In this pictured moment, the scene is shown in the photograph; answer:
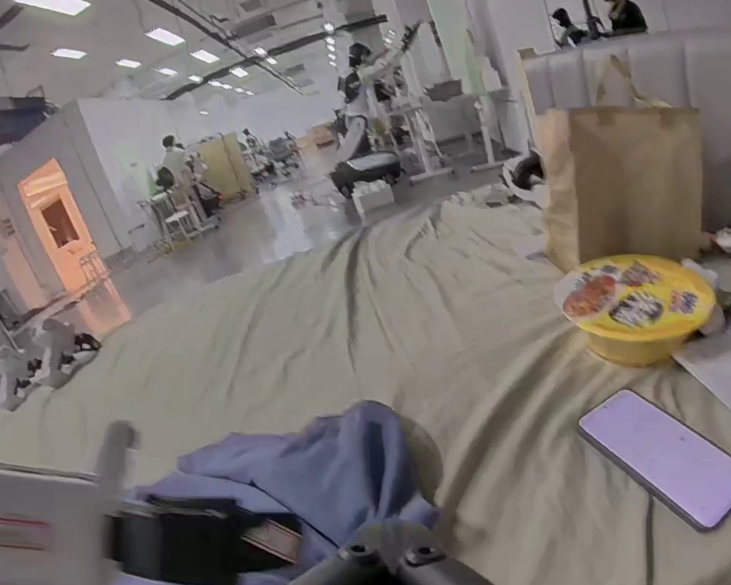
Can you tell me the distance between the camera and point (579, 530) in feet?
0.869

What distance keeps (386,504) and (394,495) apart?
0.47 inches

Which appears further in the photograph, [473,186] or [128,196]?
[128,196]

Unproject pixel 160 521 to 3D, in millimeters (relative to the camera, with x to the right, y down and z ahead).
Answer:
(-100, 105, 170)

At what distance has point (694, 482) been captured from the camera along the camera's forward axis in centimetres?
25.2

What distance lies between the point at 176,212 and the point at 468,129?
4298 millimetres

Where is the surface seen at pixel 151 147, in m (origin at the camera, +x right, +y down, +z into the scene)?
(-3.938, -2.764, 7.106)

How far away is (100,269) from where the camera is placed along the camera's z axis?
670.4 centimetres

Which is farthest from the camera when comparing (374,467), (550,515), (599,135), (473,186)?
(473,186)

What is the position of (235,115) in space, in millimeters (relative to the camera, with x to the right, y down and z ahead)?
(-2333, -3215, 7170)

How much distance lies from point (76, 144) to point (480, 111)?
6515 mm

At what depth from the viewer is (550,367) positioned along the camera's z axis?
452mm

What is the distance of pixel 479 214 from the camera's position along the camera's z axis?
1.020m

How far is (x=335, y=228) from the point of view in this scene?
3.576 metres

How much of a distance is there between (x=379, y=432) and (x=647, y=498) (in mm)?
257

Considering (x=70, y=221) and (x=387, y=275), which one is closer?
(x=387, y=275)

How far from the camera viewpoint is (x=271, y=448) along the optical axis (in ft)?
1.441

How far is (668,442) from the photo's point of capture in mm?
297

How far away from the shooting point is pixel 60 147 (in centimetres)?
612.3

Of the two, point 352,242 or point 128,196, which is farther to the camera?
point 128,196

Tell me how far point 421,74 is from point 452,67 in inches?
56.36

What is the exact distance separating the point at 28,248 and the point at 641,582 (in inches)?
351.19

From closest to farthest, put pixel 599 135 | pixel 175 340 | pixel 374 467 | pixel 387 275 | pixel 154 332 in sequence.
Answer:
pixel 374 467 < pixel 599 135 < pixel 387 275 < pixel 175 340 < pixel 154 332
